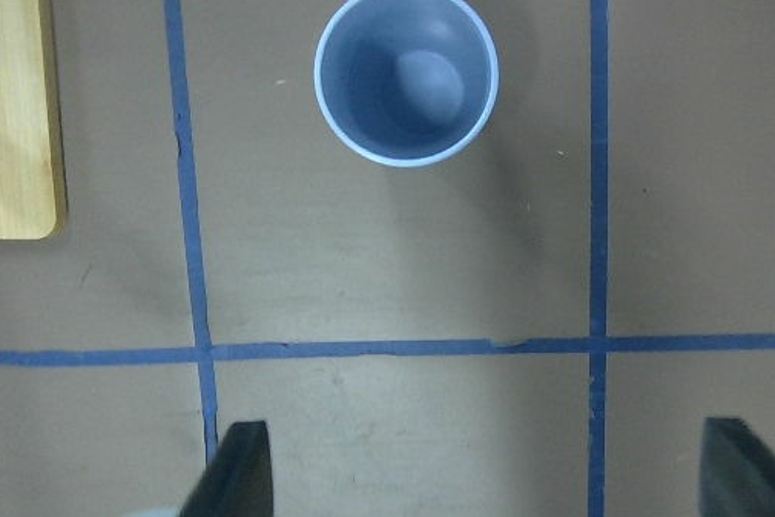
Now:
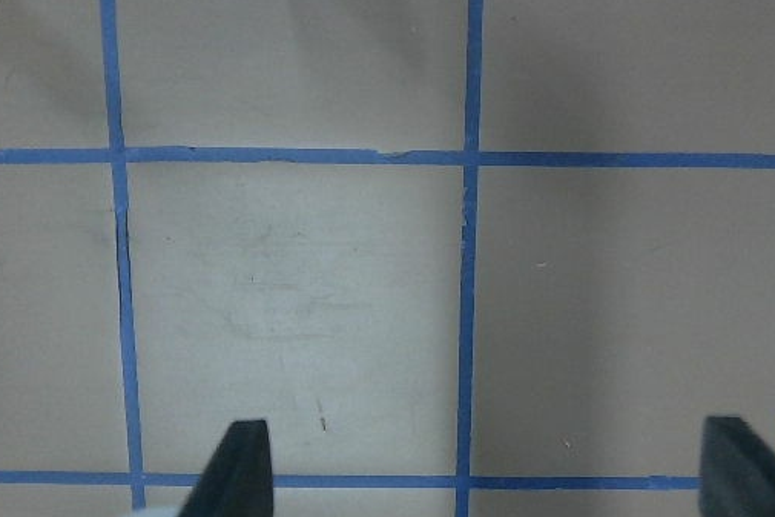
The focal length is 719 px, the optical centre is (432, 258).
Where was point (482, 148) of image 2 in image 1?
[610, 333]
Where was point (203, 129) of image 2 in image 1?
[296, 324]
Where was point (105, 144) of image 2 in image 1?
[190, 343]
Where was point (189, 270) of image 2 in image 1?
[285, 473]
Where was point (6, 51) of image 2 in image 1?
[81, 249]
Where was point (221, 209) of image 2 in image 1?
[319, 408]
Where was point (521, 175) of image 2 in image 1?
[655, 362]
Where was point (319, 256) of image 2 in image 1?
[428, 455]
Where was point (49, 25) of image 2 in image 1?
[126, 219]
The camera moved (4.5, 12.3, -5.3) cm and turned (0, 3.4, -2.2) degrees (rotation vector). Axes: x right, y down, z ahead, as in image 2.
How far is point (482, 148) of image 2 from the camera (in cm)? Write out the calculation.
Match in image 1: (610, 333)
Lens distortion: small
With the camera's turn undone = (610, 333) rotated by (0, -3.4, 2.2) degrees = (562, 338)
Shift in y = 338 - 148 = 190 px
Pixels from centre = 338 - 258 = 80 px
Depth = (focal length * move down - pixels from centre * move ahead) / shift = (719 * 12.3 - 80 * (-5.3)) / 190 = (8843.7 - (-424)) / 190 = 9267.7 / 190 = 48.8 cm
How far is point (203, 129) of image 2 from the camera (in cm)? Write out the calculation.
Match in image 1: (296, 324)
Lens distortion: small
With the camera's turn undone = (296, 324) rotated by (0, -3.4, 2.2) degrees = (249, 319)
Shift in y = 319 - 129 = 190 px
Pixels from centre = 319 - 258 = 61 px
Depth = (focal length * move down - pixels from centre * move ahead) / shift = (719 * 12.3 - 61 * (-5.3)) / 190 = (8843.7 - (-323.3)) / 190 = 9167 / 190 = 48.2 cm
